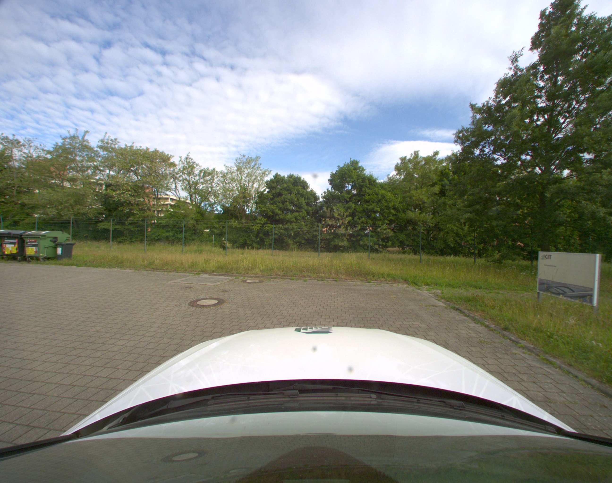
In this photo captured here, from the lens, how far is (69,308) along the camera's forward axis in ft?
15.2

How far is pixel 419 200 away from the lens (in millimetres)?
24105

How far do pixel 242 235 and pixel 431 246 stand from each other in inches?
860

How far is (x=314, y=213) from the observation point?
31370 mm

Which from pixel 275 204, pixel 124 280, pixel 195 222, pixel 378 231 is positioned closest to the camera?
pixel 124 280

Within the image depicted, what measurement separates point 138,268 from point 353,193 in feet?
73.4

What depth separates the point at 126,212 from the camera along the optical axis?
28.6 meters

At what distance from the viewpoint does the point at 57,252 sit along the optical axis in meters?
10.4

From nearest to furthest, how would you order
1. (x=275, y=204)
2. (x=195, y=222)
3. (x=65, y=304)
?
(x=65, y=304) < (x=275, y=204) < (x=195, y=222)

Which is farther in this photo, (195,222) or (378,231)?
(195,222)

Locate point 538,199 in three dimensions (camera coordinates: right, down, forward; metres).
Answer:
(10.70, -1.89, 10.75)

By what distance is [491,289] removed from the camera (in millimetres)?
7514

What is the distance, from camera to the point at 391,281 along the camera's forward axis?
26.8ft

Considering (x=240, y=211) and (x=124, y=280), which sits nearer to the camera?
(x=124, y=280)

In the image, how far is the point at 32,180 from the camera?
1108 inches

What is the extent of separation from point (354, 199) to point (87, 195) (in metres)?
30.7

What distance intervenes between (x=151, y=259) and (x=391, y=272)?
11.2 metres

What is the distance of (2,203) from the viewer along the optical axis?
34.5m

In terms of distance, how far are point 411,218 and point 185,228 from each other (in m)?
26.8

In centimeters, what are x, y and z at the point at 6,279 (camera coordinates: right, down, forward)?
(-899, 116, 678)

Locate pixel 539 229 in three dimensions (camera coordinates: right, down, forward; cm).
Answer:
(947, -43, 945)

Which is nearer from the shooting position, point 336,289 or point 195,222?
point 336,289

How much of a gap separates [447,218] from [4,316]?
49.3 ft
